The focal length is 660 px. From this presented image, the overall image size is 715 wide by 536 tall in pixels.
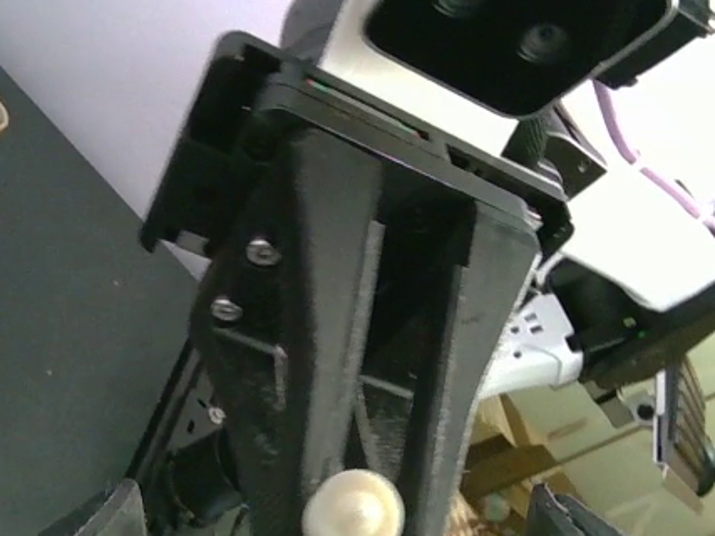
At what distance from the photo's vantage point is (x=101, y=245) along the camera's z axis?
61.9 centimetres

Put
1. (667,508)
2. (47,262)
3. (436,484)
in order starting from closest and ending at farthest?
(436,484), (47,262), (667,508)

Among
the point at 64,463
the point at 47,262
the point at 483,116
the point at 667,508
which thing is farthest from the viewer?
the point at 667,508

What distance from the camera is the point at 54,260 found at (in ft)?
1.82

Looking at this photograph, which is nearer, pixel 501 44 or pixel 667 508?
pixel 501 44

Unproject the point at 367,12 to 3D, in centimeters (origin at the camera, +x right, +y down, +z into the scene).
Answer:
(0.2, -4.9, 13.0)

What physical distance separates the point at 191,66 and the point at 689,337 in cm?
52.9

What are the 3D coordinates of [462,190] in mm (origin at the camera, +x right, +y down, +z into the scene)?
(23, -17, 148)

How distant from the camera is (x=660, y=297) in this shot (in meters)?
0.41

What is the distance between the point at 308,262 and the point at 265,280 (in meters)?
0.03

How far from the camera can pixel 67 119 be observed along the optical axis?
71.3cm

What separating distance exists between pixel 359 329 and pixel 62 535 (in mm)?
61

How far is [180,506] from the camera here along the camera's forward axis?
497mm

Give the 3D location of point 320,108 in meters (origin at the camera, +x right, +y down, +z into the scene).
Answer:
(-0.008, -0.033, 0.139)

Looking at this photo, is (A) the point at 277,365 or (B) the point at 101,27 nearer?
(A) the point at 277,365

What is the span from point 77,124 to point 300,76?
65.3 centimetres

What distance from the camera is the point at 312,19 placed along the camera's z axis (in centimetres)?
21.8

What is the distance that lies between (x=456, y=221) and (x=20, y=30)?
0.68 meters

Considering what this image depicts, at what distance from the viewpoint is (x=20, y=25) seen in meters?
0.67

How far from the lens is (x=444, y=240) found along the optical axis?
15.1 centimetres

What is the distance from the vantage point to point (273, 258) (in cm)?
14.4

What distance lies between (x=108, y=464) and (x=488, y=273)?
43.2 cm

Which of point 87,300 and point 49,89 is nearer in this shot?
point 87,300
